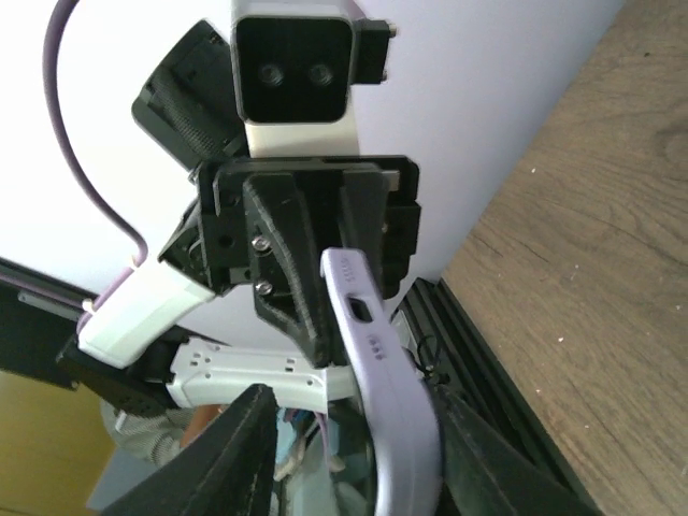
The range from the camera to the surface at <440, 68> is 62.4 centimeters.
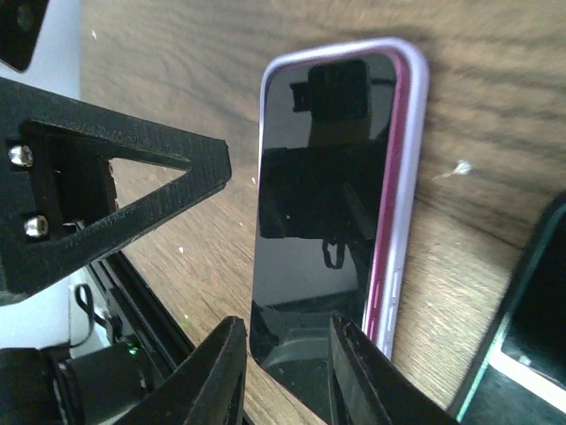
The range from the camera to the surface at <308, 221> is 14.6 centimeters.
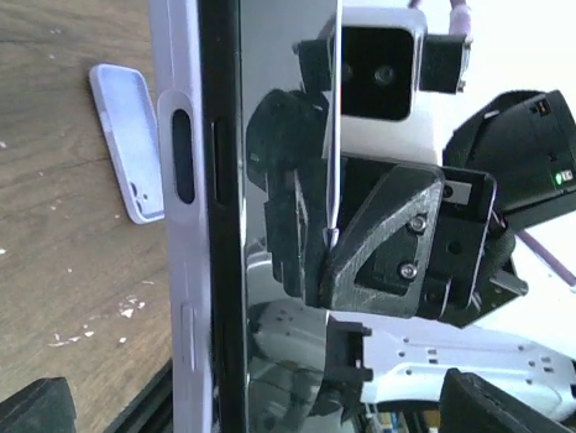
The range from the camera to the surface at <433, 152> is 22.5 centimeters.
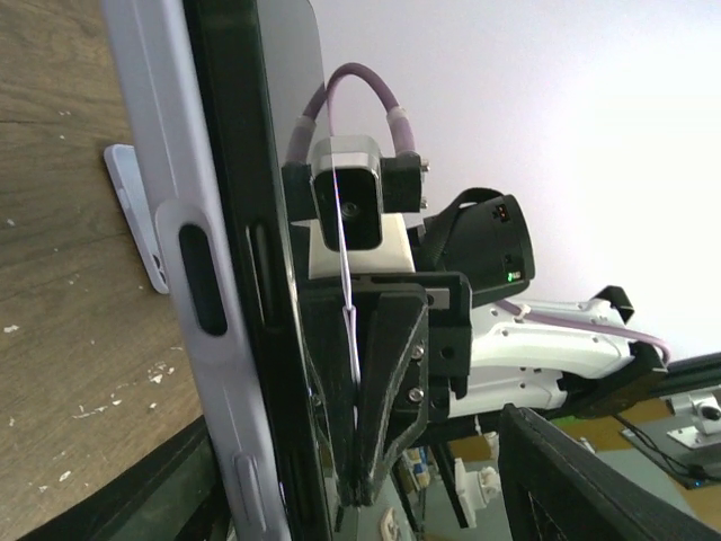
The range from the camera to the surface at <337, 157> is 16.2 centimeters.
